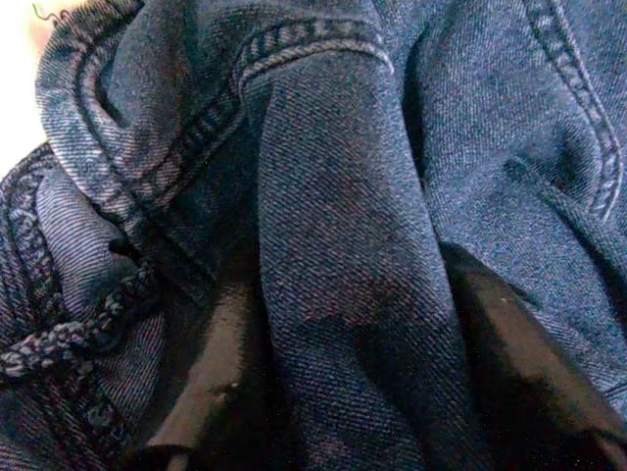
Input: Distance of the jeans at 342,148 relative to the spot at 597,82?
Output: 80 millimetres
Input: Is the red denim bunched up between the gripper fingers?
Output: The denim between the fingers is blue, not red.
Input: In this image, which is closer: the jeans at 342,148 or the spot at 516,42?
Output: the jeans at 342,148
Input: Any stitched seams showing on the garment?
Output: Yes, there are stitched seams showing on it.
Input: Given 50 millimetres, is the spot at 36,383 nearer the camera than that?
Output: no
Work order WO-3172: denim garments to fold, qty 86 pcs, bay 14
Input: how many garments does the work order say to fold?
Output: 86 pcs
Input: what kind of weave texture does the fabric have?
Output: diagonal twill lines
